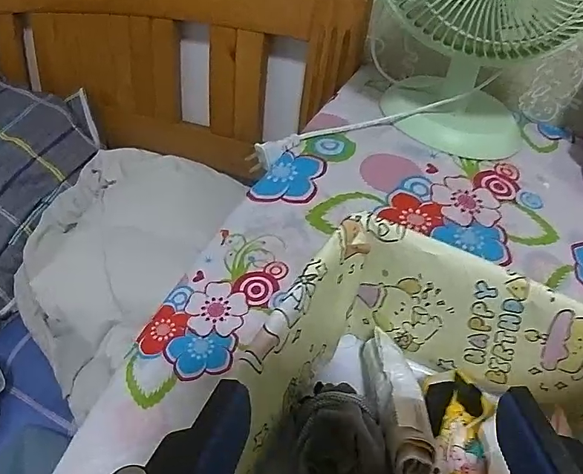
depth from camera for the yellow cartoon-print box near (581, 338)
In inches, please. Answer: Around 7.5 inches
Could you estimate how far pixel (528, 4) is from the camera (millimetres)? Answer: Around 304 millimetres
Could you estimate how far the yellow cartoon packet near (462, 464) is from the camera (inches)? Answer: Around 7.2 inches
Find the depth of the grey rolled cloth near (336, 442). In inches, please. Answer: Around 7.0 inches
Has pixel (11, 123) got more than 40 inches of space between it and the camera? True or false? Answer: False
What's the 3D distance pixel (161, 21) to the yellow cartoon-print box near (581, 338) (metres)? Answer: Around 0.719 metres
